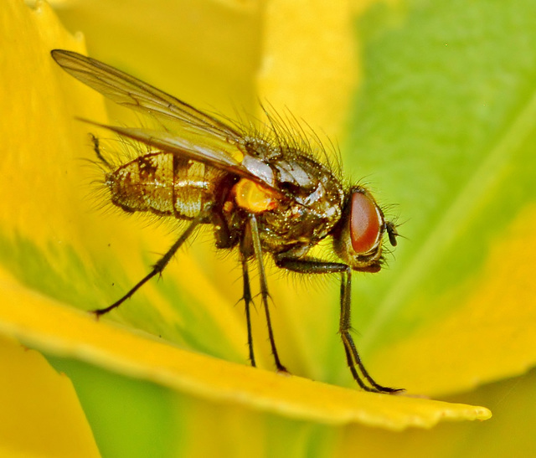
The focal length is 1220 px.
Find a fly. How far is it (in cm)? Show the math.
Location: (242, 195)
Edges: (54, 57), (395, 388)
Span in the image = sqrt((395 - 54)^2 + (388 - 57)^2) = 475 px
Actual span ≈ 1.3 cm
Depth = focal length * actual span / span in the image = 1220 * 1.3 / 475 = 3.3 cm
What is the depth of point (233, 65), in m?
0.03
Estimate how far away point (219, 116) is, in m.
0.04
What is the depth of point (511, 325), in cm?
2.8
